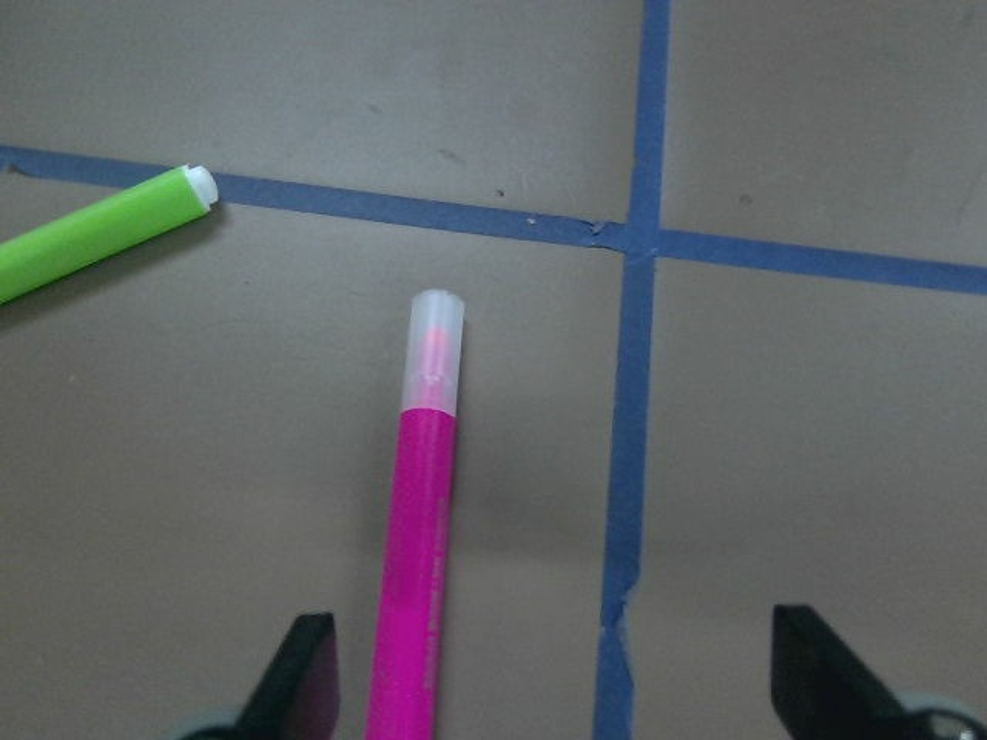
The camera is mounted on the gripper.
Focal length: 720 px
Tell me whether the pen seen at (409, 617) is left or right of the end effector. Left
